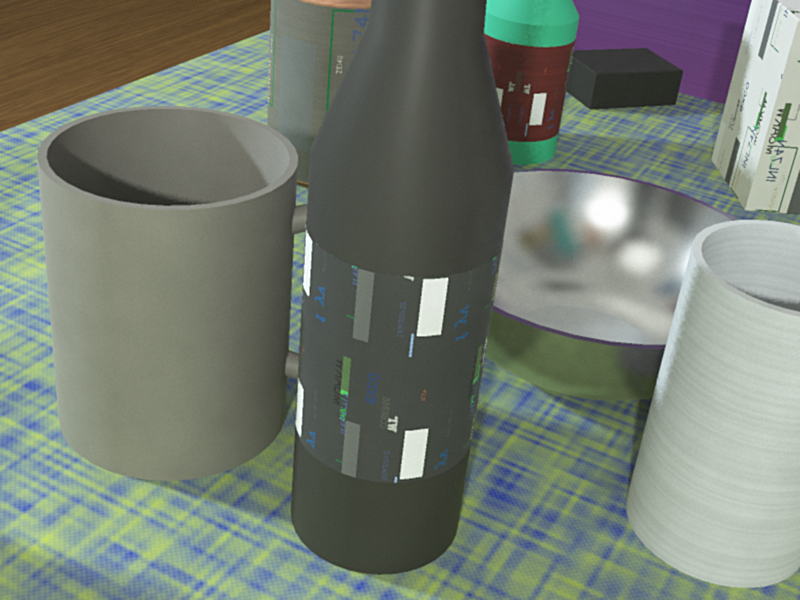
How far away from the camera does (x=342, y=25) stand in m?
0.566

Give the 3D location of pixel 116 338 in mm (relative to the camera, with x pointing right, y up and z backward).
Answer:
(-95, -13, -368)

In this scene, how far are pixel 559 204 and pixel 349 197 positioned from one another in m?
0.256

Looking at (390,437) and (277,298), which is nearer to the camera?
(390,437)

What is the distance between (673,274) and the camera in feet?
1.720

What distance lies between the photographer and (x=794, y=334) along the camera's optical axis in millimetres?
327

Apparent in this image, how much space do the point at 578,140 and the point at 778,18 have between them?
0.150 m

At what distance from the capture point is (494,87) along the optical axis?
0.307m

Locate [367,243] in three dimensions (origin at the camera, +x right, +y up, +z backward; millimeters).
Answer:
(-9, 16, -306)

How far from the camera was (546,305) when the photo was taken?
523mm

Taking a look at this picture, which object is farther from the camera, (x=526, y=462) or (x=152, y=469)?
(x=526, y=462)

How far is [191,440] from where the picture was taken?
0.391 metres

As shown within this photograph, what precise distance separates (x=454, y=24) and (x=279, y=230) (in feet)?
0.372

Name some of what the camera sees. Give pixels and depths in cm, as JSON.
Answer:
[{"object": "mug", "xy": [170, 286], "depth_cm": 35.7}]

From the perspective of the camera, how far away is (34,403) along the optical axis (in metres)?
0.430

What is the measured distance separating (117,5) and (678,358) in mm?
3814

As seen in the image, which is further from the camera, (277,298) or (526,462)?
(526,462)

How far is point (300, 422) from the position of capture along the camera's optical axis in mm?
359
